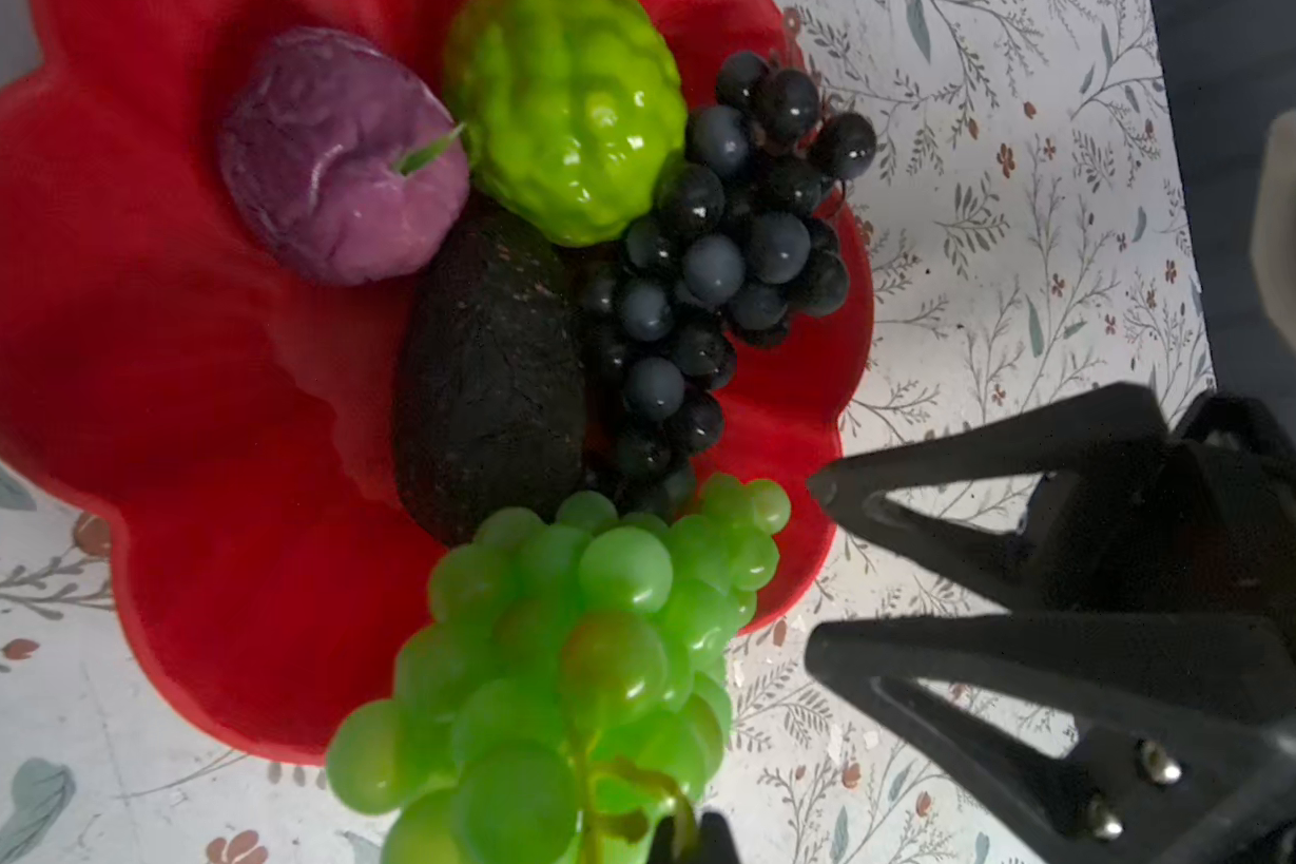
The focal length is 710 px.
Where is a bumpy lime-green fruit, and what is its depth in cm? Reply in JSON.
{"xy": [563, 72], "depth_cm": 18.1}
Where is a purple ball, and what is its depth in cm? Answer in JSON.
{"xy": [331, 112], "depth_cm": 16.8}
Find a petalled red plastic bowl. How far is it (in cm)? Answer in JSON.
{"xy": [176, 384], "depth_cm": 17.7}
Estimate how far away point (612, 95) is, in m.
0.184
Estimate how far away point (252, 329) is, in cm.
20.0
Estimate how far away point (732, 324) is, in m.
0.230
